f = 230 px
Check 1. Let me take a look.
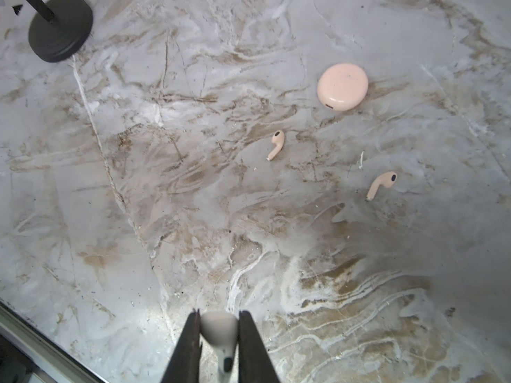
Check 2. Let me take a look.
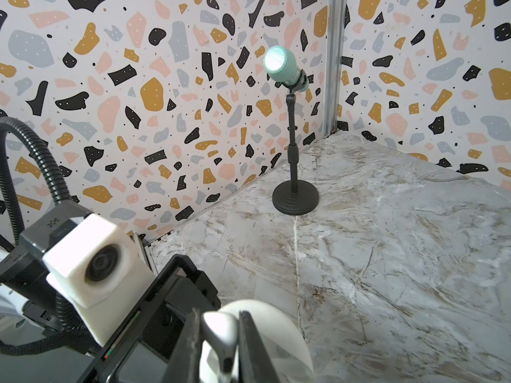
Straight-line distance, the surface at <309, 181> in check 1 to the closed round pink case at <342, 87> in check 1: ten centimetres.
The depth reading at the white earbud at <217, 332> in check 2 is nine centimetres.
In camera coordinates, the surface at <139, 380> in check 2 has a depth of twelve centimetres.
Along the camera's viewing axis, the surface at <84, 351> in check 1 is twenty-four centimetres out.
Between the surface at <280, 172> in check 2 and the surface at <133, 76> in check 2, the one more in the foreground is the surface at <133, 76> in check 2.
